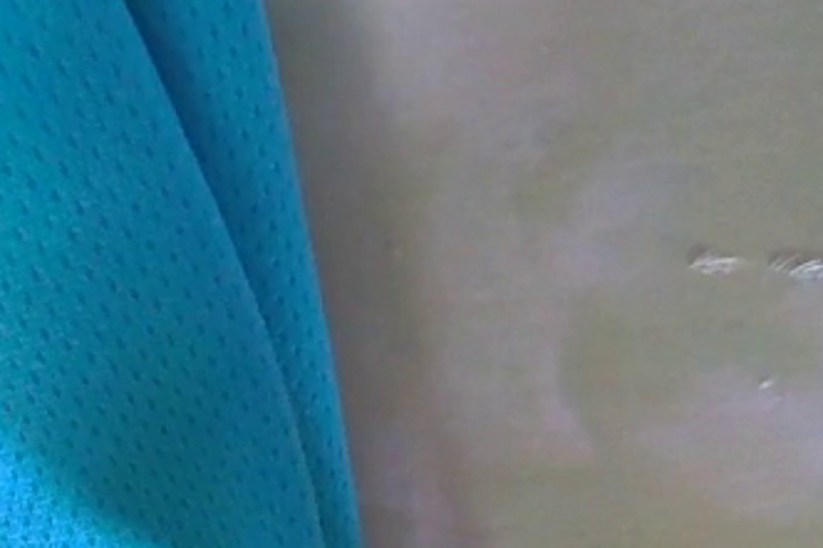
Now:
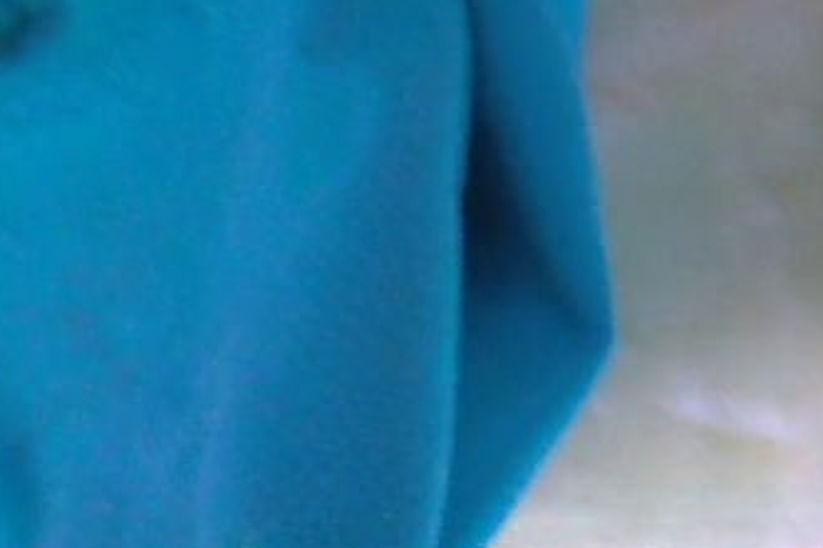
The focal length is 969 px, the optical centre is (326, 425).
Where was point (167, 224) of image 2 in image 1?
out of view
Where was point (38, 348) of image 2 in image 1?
out of view
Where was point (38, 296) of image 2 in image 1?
out of view
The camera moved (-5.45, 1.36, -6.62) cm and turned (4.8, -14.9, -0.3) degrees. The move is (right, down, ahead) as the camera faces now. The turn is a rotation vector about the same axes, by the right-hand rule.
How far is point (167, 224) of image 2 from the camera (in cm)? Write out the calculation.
Match in image 1: out of view, so can't triangulate
Depth by eye ≈ 18.7 cm
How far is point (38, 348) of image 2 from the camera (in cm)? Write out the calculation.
Match in image 1: out of view, so can't triangulate
Depth by eye ≈ 21.0 cm
